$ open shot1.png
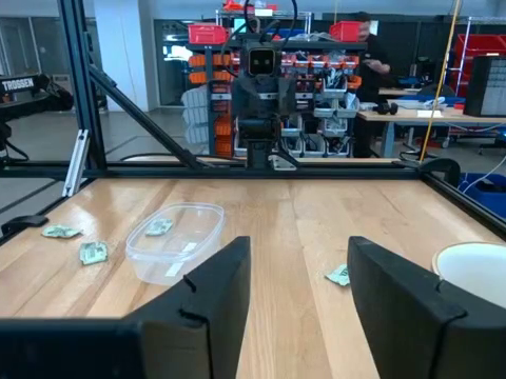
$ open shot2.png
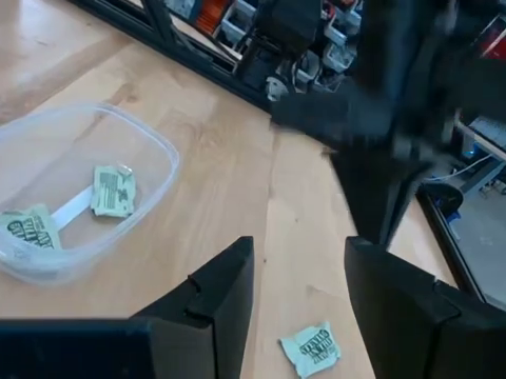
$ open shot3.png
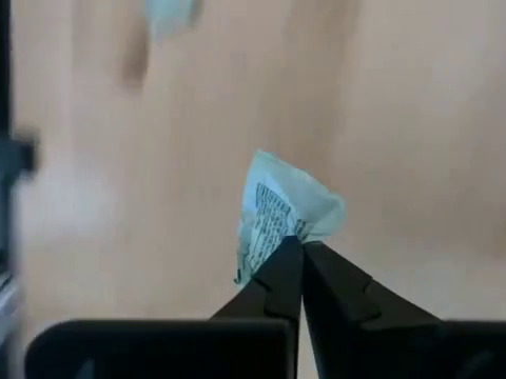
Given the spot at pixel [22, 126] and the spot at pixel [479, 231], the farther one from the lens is the spot at pixel [22, 126].
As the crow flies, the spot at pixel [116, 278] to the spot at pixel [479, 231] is 18 centimeters.
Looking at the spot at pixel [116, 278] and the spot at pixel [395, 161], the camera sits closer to the spot at pixel [395, 161].
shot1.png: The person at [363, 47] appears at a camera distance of 207 centimeters.
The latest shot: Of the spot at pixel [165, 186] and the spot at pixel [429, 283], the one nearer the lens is the spot at pixel [429, 283].
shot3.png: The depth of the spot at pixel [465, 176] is 12 centimeters.
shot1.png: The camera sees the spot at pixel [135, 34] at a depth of 477 centimeters.
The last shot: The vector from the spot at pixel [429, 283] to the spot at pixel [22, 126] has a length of 23 centimeters.
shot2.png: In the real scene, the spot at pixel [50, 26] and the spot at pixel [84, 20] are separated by 6 centimeters, point to point.
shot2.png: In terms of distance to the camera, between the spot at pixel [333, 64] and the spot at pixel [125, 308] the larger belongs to the spot at pixel [333, 64].
